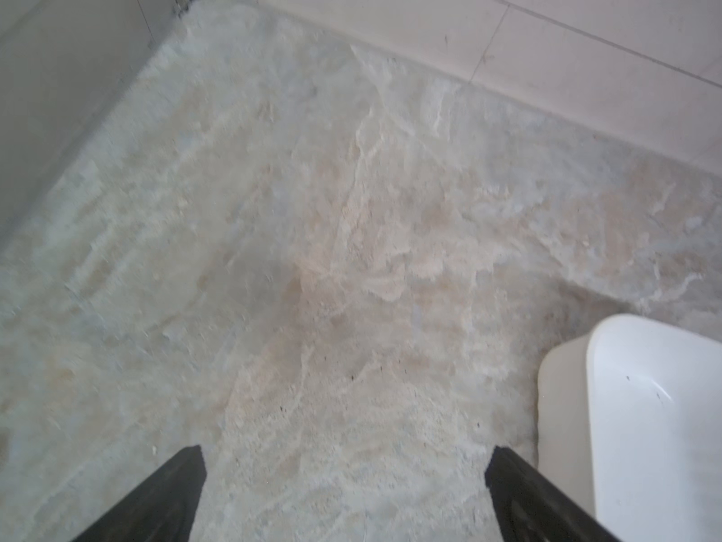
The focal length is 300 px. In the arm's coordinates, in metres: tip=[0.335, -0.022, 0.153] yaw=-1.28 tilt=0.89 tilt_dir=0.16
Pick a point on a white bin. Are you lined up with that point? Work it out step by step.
White bin: at (665, 430)
Spot straight below the gripper: (319, 433)
Gap right in the picture ≈ 0.300 m
Gap up in the picture ≈ -0.001 m
Picture right, in the arm's axes = (cos(yaw), sin(yaw)) = (cos(-1.28), sin(-1.28)) = (0.287, -0.958)
Picture up, in the arm's axes = (-sin(yaw), cos(yaw)) = (0.958, 0.287)
Move = gap right · picture right + gap up · picture up = 0.300 · (0.287, -0.958) + (-0.001) · (0.958, 0.287) = (0.085, -0.288) m
Target = tip + move = (0.335, -0.022) + (0.085, -0.288) = (0.420, -0.310) m
Distance to move = √(0.085² + (-0.288)²) = 0.300 m
Lined up (within 0.02 m)? 0.300 ≥ 0.02, so no
